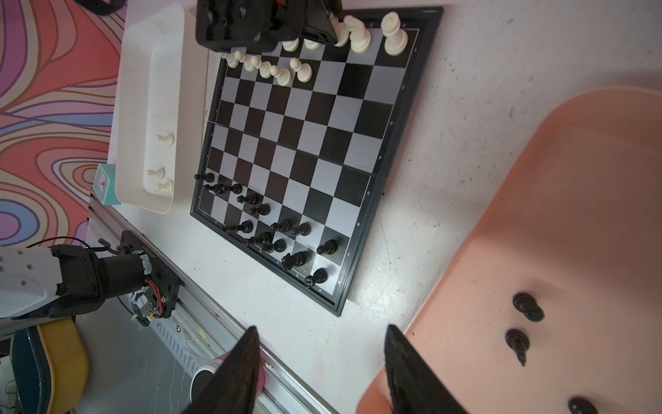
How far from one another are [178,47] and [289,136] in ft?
0.967

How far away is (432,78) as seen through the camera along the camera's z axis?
7.62 inches

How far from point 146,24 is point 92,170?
390 millimetres

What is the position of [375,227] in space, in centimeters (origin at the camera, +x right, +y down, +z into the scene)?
(5.2, 1.9, 21.8)

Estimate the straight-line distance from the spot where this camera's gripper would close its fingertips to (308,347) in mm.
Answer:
189

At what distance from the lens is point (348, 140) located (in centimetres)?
20.9

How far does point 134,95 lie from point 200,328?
0.393m

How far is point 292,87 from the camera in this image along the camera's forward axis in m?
0.240

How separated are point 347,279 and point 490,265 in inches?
4.37

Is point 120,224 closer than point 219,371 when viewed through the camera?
No

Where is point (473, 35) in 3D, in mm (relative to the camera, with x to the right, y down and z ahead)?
(119, -124, 179)

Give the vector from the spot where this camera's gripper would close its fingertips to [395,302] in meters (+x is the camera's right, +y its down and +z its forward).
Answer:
(0.069, 0.031, 0.115)

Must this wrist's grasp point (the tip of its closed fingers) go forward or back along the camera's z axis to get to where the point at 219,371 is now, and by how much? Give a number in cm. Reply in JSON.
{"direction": "back", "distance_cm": 2.4}

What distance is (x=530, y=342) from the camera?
0.161 meters

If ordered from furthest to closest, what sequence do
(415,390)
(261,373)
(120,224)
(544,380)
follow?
1. (120,224)
2. (261,373)
3. (544,380)
4. (415,390)

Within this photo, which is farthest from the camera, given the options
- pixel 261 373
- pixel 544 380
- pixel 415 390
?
pixel 261 373

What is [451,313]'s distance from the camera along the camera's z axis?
18.5 centimetres

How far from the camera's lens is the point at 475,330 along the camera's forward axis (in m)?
0.177

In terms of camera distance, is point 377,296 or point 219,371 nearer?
point 219,371

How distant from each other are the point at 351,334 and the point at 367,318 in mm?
24

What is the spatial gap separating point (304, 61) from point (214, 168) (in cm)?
16.8

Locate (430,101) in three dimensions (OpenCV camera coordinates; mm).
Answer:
(92, -82, 194)

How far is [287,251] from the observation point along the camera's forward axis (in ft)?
0.804

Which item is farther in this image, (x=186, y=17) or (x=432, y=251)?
(x=186, y=17)

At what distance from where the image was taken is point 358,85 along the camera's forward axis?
0.204 metres

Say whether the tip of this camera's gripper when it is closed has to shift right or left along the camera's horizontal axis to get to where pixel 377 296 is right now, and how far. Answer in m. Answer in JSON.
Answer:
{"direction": "right", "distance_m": 0.054}

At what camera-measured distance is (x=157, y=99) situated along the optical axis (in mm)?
409
